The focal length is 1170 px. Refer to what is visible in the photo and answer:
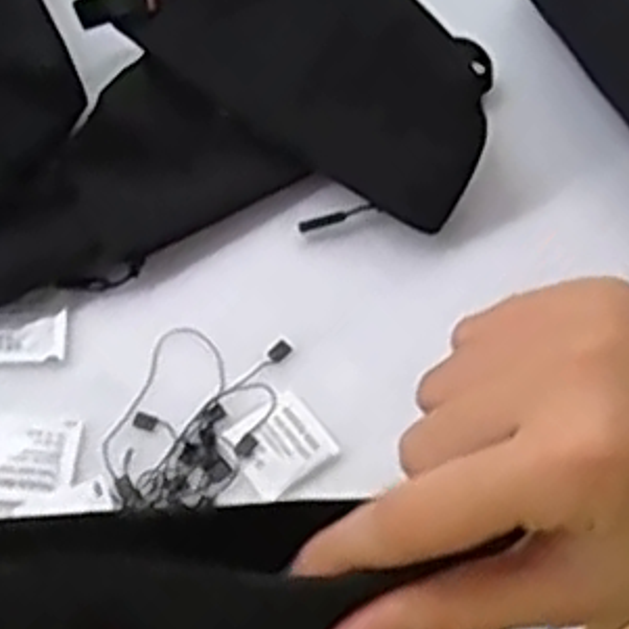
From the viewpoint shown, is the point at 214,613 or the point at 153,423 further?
the point at 153,423

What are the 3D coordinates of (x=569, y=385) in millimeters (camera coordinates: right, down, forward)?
(53, 15, 244)

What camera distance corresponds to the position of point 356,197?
573mm

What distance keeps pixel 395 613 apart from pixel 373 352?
0.291 meters

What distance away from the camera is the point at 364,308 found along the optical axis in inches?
21.95

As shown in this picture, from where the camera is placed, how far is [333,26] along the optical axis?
0.566 m

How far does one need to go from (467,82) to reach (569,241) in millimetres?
90

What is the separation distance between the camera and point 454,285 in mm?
557

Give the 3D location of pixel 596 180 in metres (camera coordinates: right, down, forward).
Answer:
(0.138, -0.065, 0.571)

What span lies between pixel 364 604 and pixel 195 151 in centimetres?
35.2

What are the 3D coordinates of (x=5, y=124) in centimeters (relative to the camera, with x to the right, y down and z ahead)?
(-14.7, -9.0, 55.7)

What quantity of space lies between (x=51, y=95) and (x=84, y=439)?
0.553ft

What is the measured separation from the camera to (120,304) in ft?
1.839

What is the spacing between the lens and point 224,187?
0.575 meters

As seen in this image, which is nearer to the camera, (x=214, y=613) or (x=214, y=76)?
(x=214, y=613)

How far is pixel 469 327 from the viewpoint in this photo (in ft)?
0.969

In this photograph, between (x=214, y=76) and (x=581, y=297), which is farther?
(x=214, y=76)

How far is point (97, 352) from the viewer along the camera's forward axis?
55.0cm

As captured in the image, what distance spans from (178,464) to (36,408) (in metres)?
0.072

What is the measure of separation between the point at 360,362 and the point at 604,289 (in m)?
0.277

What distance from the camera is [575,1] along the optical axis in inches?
23.31
